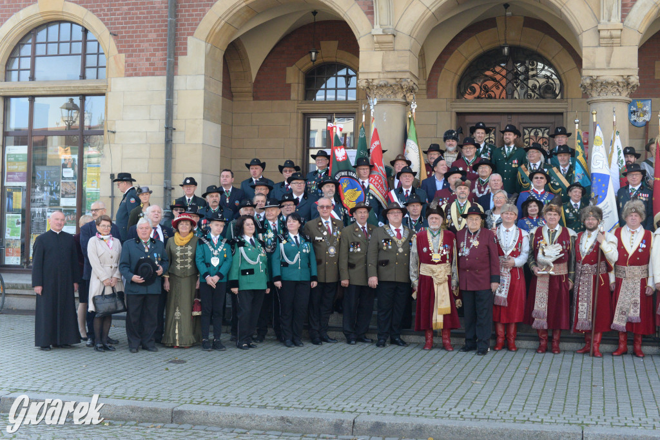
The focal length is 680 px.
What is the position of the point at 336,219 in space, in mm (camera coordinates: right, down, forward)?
(83, -9, 9234)

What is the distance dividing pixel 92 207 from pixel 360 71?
5176 millimetres

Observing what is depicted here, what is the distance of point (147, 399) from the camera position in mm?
6129

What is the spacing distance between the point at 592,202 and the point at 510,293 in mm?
2048

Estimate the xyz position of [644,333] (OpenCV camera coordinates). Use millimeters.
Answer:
(3723, 1344, 8094)

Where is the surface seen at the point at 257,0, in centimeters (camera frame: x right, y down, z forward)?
(-131, -397, 1233)

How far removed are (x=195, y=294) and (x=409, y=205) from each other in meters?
3.06

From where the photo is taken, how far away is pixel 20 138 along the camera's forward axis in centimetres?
1382

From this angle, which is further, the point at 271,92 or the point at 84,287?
the point at 271,92

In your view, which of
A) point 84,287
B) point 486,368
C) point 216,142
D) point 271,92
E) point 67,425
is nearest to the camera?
point 67,425

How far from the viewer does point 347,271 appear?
8.94 m

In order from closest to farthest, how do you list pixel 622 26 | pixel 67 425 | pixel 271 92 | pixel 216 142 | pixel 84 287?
pixel 67 425
pixel 84 287
pixel 622 26
pixel 216 142
pixel 271 92

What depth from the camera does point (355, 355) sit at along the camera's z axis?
8156 millimetres

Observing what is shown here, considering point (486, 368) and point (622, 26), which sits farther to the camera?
point (622, 26)

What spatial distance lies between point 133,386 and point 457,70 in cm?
1010

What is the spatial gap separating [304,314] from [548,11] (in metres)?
7.94

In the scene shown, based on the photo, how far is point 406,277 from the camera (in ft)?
28.9

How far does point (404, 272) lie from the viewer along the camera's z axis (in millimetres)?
8805

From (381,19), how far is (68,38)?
249 inches

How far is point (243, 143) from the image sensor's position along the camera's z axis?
50.4 ft

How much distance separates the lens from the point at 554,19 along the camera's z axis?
13281 millimetres

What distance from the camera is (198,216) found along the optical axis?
9133 mm

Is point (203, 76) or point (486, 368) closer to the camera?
point (486, 368)
